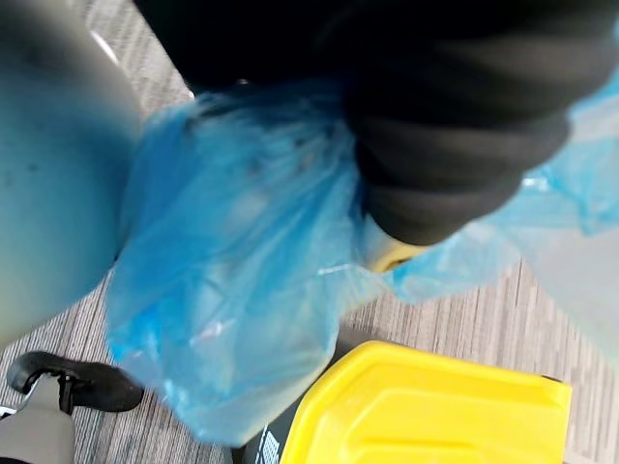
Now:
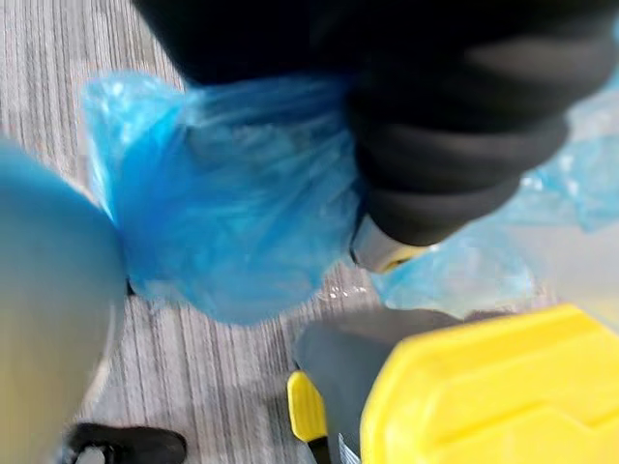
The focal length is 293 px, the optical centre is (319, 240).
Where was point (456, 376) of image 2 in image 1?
[403, 389]
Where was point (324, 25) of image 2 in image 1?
on the gripper
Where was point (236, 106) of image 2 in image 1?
moved
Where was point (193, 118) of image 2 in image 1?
moved
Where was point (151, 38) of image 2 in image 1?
hidden
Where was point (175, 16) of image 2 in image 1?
on the gripper
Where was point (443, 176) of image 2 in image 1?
on the gripper
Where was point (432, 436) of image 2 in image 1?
[362, 433]
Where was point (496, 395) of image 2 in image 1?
[431, 423]
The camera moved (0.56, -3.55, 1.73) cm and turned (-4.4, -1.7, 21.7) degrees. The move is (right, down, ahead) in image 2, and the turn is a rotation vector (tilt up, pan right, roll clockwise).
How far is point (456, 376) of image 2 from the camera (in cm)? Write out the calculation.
In image 1: (403, 389)
Lens distortion: small
Without the rotation = (403, 389) rotated by (4.4, 1.7, -21.7) degrees = (454, 322)
Disparity in y = 322 - 376 = -54 px
Pixels from centre = 322 - 240 = 82 px
Depth = (focal length · move down - pixels from centre · move ahead) / disparity = (293 · (-3.55) - 82 · 1.73) / (-54) = (-1040.15 - 141.86) / (-54) = -1182.01 / (-54) = 21.9 cm
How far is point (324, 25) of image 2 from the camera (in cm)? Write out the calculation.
In image 1: it moves with the camera, so can't triangulate
Depth ≈ 5.5 cm
